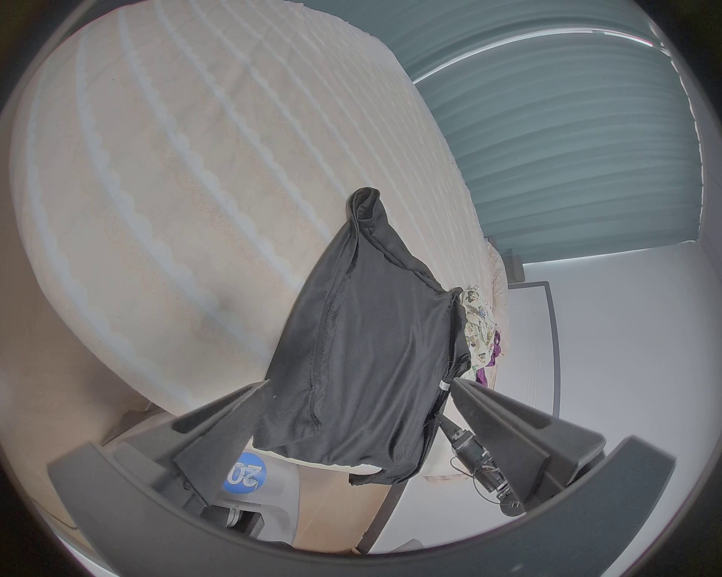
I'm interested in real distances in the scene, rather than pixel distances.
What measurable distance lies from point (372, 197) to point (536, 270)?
1964 millimetres

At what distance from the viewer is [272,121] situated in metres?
0.191

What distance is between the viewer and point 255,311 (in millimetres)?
171

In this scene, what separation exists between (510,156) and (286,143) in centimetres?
161.1

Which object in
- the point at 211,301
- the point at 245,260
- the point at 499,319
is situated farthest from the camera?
the point at 499,319

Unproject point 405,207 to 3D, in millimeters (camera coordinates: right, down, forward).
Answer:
(101, -180, 409)

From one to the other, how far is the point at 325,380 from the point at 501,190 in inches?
69.48

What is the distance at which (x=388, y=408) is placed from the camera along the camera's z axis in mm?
288

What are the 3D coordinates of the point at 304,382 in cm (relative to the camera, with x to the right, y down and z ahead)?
(-5.9, 10.0, 19.1)

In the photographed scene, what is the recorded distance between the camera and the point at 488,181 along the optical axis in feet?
4.040

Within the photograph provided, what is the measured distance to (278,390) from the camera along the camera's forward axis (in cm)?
16.5

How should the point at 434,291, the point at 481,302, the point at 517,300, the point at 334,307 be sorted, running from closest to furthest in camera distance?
the point at 334,307 < the point at 434,291 < the point at 481,302 < the point at 517,300

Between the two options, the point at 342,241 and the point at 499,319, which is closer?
the point at 342,241

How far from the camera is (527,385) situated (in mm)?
895

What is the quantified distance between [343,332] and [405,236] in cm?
24.5

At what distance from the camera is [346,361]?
0.799 ft

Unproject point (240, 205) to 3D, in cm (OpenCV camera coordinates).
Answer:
(-11.9, -8.3, 16.7)

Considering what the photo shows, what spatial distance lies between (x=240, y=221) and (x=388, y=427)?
1.189 ft

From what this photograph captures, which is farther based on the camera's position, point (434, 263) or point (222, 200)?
point (434, 263)

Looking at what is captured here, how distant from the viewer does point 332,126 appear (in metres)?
0.269

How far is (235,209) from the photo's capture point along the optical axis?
0.163 meters

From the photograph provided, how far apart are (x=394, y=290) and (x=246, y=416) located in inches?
11.73

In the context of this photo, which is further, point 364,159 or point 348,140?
point 364,159
